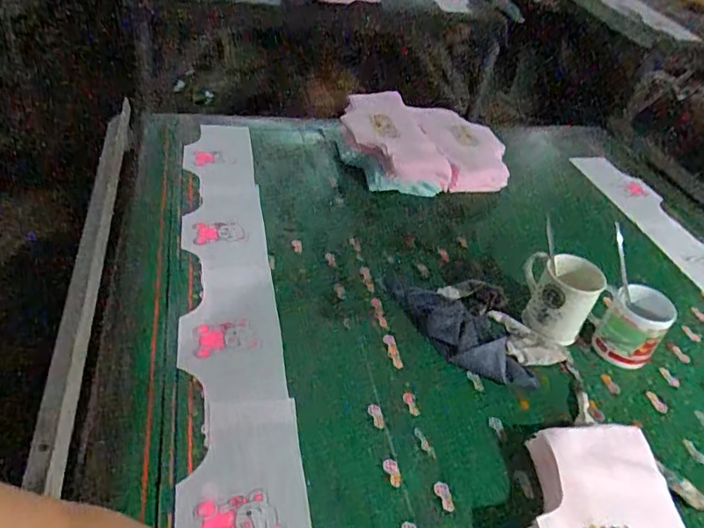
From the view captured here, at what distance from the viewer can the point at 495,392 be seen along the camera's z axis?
74.0 cm

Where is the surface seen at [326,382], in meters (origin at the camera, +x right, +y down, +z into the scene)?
(-0.035, 0.159, 0.734)

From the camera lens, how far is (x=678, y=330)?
2.828 feet

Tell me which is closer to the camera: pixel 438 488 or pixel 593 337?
pixel 438 488

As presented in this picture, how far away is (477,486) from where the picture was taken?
0.627 metres

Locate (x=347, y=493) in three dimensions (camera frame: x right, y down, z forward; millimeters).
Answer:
(-5, 257, 615)

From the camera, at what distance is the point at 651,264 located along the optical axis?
0.990m

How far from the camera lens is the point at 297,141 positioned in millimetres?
1229

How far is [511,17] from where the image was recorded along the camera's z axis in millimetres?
2110

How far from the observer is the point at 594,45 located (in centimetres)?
219.3

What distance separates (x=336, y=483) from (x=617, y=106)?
179.9 cm

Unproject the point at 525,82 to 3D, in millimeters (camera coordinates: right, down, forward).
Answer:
(736, -770, 2323)

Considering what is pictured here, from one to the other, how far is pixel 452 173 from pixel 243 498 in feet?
2.471

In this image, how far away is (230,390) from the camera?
691 millimetres

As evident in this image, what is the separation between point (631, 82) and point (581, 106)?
378mm

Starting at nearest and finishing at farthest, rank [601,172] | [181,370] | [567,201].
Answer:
[181,370] < [567,201] < [601,172]

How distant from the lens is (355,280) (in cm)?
88.1

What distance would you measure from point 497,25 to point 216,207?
1.640m

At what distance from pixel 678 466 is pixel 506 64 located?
1.944 m

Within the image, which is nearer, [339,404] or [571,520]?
[571,520]

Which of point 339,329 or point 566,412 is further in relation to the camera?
point 339,329

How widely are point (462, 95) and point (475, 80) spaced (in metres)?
0.091

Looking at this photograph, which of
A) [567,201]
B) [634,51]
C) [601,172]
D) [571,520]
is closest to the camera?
[571,520]
